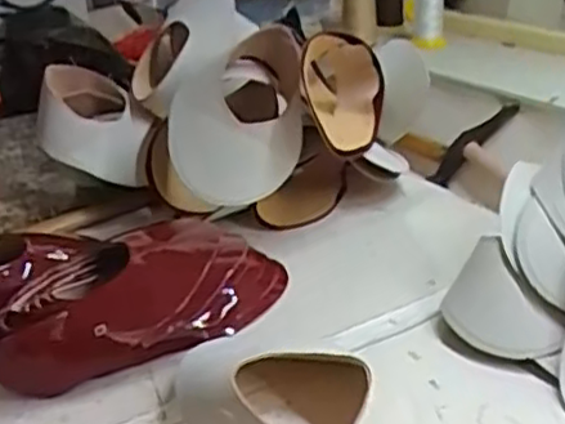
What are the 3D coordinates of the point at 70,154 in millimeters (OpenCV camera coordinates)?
(-263, -72, 1005)

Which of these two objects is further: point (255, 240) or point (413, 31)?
point (413, 31)

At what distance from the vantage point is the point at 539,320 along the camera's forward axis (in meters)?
0.637

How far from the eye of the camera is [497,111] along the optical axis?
1042 mm

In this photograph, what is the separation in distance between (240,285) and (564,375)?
0.274m

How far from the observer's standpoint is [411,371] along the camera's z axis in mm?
641

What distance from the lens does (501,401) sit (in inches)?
23.57

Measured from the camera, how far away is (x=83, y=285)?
69.6 cm

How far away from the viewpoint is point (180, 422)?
597 mm

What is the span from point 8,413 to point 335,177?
469 millimetres

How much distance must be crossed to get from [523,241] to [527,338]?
0.288ft

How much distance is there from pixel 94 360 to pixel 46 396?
0.154 ft

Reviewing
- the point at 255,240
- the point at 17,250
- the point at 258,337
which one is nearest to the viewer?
the point at 258,337

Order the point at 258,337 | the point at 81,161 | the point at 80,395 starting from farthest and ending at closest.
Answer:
1. the point at 81,161
2. the point at 258,337
3. the point at 80,395

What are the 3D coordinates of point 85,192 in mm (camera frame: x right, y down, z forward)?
(-229, -23, 945)

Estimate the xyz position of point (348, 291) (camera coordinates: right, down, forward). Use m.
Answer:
(0.062, 0.075, 0.763)

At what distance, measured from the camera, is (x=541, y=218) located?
2.246 feet

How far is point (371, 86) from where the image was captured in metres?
0.997

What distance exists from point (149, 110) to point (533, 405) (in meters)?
0.561

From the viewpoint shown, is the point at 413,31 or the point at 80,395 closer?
the point at 80,395

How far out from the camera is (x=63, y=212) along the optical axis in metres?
0.942

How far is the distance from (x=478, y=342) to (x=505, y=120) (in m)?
0.470

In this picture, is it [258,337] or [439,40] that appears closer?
[258,337]
